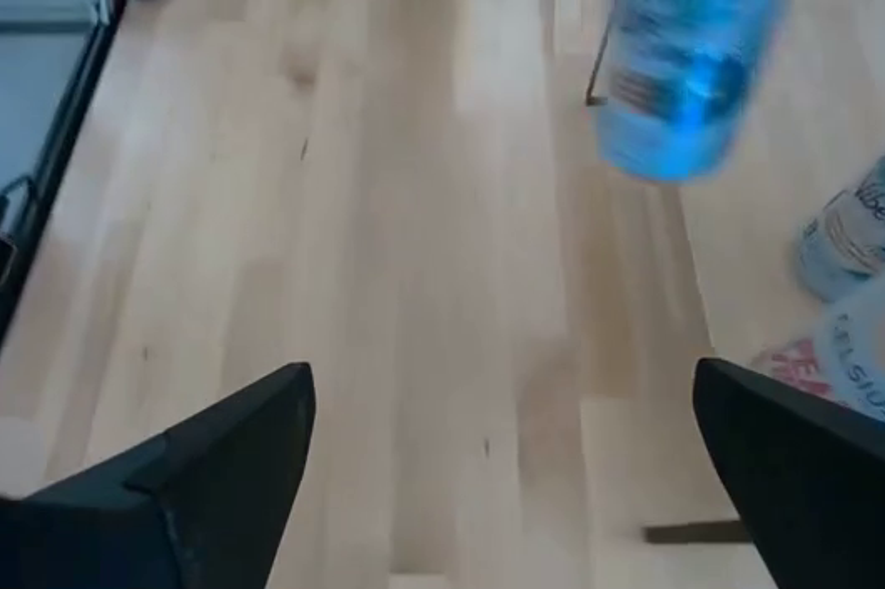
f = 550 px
the blue-patterned can at (687, 44) less than 20 cm from the end effector fingertips
a: Yes
b: No
a
